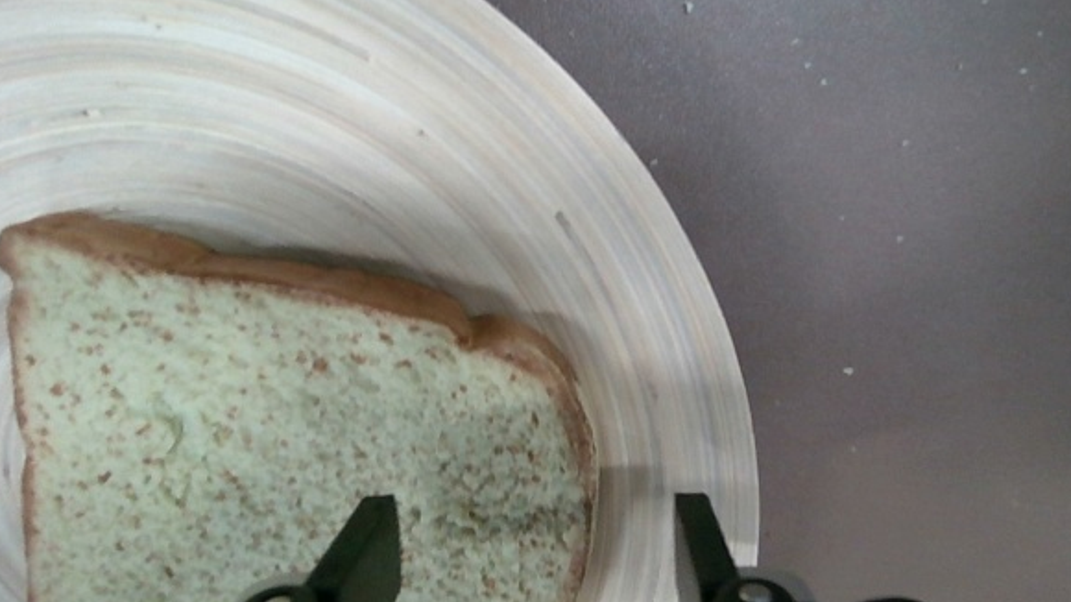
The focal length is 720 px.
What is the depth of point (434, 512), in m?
0.166
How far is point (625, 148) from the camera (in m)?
0.142
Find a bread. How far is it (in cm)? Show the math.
Pixel: (215, 401)
Edges: (21, 424), (591, 508)
Size in the image = √((591 - 21)² + (508 - 424)²) = 576 px
Physical size ≈ 13.6 cm
Depth = focal length × physical size / size in the image = 720 × 13.6 / 576 = 17.0 cm
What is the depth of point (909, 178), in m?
0.185
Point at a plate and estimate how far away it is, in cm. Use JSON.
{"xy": [228, 63], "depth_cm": 15.3}
